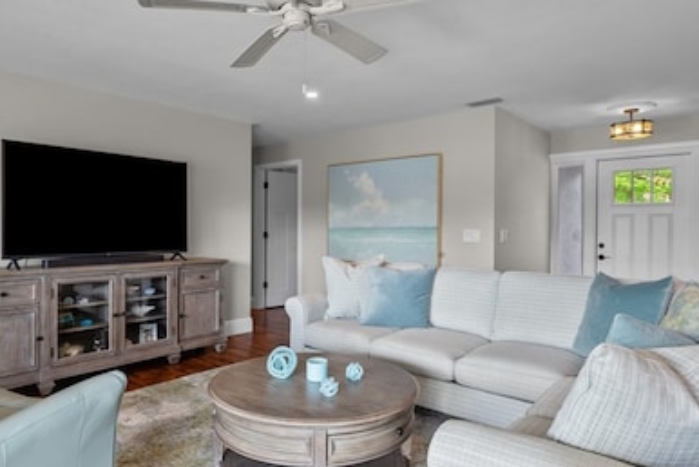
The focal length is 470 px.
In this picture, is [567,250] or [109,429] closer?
[109,429]

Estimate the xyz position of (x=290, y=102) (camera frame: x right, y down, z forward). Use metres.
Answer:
(-0.55, -1.22, 4.32)

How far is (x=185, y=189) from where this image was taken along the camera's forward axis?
14.2 feet

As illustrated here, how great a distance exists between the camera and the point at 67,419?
1.44 metres

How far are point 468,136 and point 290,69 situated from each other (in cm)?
216

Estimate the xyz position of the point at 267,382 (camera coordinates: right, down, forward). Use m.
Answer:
(-0.38, 0.68, 2.13)

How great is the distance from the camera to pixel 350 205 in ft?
18.7

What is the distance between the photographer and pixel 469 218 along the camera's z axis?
192 inches

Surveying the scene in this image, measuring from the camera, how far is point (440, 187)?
501cm

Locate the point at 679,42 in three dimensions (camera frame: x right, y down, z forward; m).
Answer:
(2.04, -1.18, 2.97)

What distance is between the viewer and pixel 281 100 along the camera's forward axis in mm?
4243

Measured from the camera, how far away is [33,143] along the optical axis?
3391 millimetres

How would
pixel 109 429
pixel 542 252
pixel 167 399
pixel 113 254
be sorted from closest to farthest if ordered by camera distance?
pixel 109 429, pixel 167 399, pixel 113 254, pixel 542 252

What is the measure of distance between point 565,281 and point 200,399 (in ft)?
7.99

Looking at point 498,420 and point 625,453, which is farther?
point 498,420

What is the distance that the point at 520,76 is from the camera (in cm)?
367

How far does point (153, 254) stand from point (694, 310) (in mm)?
3839

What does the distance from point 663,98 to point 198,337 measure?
465 cm

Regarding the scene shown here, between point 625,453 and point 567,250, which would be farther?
point 567,250

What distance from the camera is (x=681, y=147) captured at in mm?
4978

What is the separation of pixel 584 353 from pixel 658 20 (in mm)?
1882

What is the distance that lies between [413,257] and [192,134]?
2.68 m

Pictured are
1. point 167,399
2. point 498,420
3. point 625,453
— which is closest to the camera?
point 625,453
